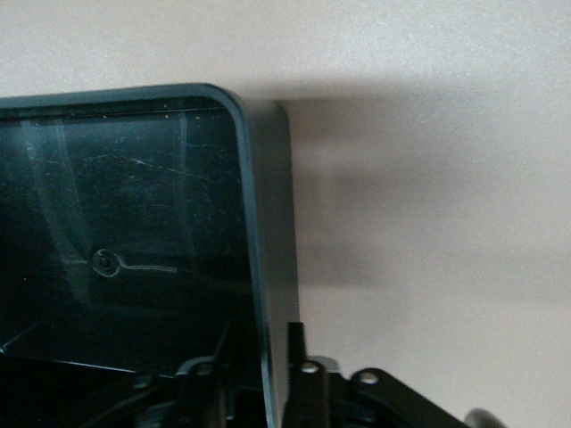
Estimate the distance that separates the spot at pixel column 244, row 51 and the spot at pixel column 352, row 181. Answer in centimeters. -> That's roughly 9.5 cm.
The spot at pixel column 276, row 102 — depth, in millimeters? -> I'd estimate 197 mm.
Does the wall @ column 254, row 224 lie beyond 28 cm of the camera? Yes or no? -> no
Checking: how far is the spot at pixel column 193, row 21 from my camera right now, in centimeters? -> It's roughly 19.1 cm from the lens.
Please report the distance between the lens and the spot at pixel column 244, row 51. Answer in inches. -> About 7.5 in.
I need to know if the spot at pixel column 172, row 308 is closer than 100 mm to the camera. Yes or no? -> no
